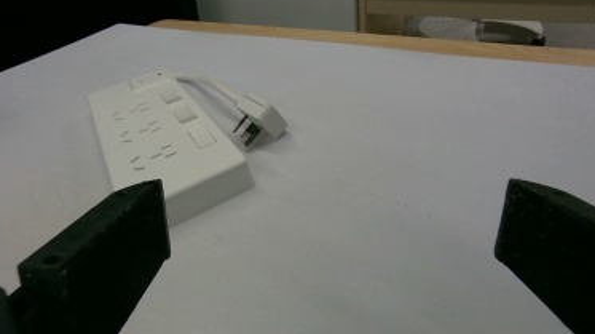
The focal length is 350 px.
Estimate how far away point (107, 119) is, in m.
0.306
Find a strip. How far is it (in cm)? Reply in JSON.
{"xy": [165, 144], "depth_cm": 25.9}
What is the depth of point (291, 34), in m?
0.548
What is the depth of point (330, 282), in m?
0.181
